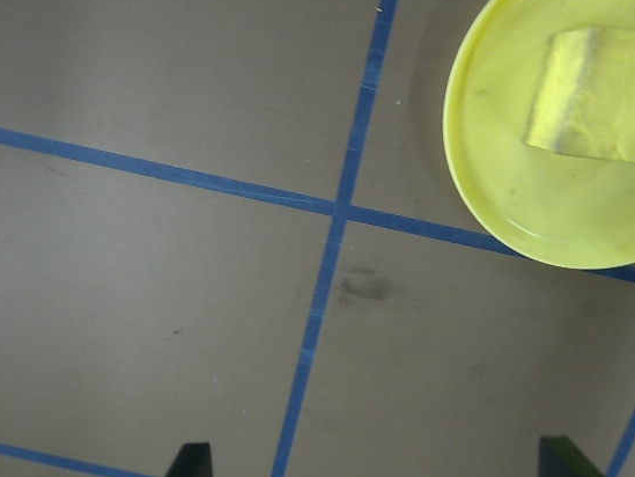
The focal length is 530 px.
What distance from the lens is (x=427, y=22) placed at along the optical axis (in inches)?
12.16

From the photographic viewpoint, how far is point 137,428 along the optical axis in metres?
0.396

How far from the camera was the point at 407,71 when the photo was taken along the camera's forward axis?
0.317m

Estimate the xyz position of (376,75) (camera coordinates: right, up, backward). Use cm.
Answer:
(3.5, 9.6, -31.9)

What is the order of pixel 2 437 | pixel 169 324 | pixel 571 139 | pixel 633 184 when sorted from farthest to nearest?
pixel 2 437 → pixel 169 324 → pixel 633 184 → pixel 571 139

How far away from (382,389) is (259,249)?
13.1 cm

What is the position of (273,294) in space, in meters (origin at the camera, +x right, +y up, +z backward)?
(-0.030, -0.038, -0.360)

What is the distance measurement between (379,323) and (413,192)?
0.301ft

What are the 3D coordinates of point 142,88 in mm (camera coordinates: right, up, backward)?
(-106, 91, -331)

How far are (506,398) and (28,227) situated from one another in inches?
13.59

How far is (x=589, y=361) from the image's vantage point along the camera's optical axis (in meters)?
0.357

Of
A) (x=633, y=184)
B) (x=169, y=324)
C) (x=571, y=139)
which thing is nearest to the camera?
(x=571, y=139)

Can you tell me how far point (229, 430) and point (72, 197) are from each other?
0.196 metres

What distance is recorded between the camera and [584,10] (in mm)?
297

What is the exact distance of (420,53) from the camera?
0.313m

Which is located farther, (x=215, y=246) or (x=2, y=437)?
(x=2, y=437)

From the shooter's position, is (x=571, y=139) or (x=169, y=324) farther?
(x=169, y=324)

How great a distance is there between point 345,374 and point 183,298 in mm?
124

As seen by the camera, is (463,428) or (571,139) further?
(463,428)

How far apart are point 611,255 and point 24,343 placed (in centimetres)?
39.7

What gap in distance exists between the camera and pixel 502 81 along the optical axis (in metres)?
0.311

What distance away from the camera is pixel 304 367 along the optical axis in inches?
14.68

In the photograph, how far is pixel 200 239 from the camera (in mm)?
353
